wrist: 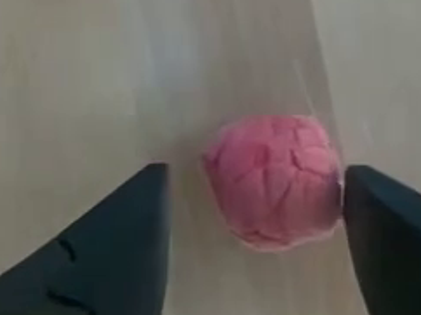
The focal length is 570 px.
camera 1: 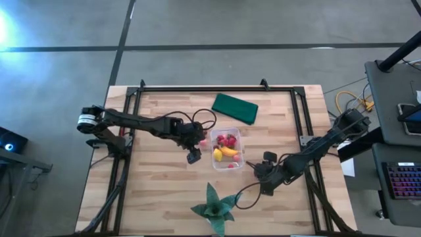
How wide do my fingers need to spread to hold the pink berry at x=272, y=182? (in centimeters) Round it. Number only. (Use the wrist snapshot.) 3
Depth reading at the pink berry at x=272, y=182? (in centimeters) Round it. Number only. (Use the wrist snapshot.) 11
